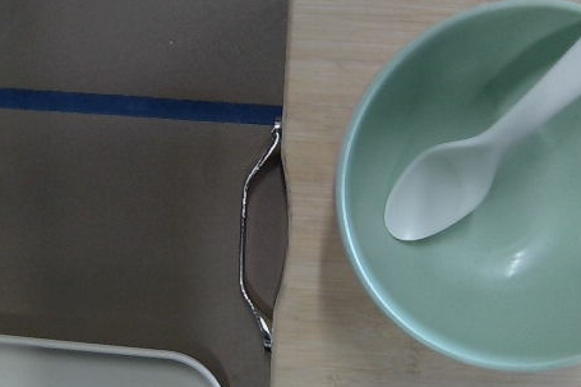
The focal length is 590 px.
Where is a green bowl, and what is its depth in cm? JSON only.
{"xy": [568, 259], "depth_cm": 25.2}
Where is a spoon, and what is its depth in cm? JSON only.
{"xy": [447, 182], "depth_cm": 25.1}
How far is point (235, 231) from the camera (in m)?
0.304
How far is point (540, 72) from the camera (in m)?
0.245
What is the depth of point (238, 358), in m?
0.311
